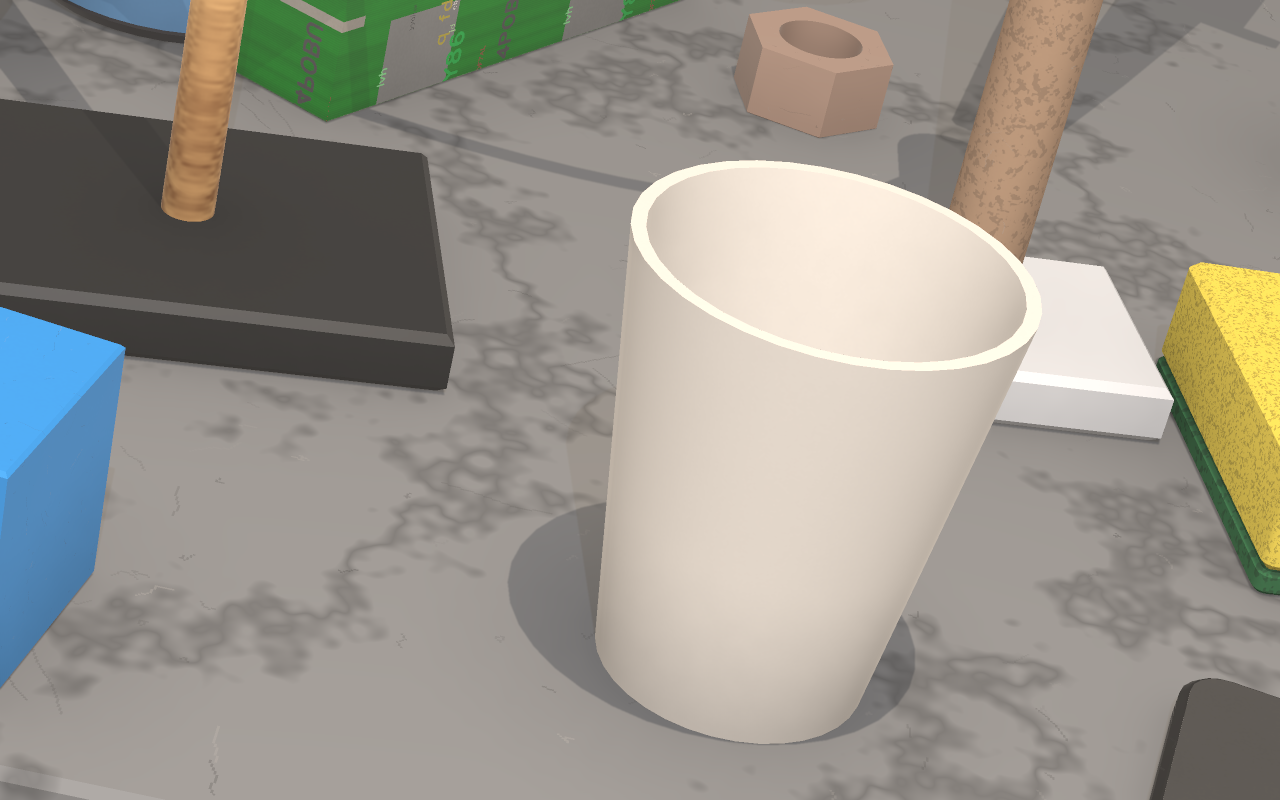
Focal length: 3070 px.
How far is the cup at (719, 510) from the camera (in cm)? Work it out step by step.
Physical size ≈ 11.4 cm
Edges: (631, 696), (876, 181)
Size in pixels = √((876 - 631)² + (696 - 181)²) = 570 px
Distance = focal length × physical size / size in pixels = 3070 × 11.4 / 570 = 61.4 cm
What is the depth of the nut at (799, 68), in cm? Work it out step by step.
Physical size ≈ 4.3 cm
Edges: (740, 52), (885, 92)
Size in pixels = √((885 - 740)² + (92 - 52)²) = 150 px
Distance = focal length × physical size / size in pixels = 3070 × 4.3 / 150 = 88.0 cm
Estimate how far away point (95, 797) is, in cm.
55.4
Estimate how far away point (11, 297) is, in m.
0.670
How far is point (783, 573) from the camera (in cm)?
57.9
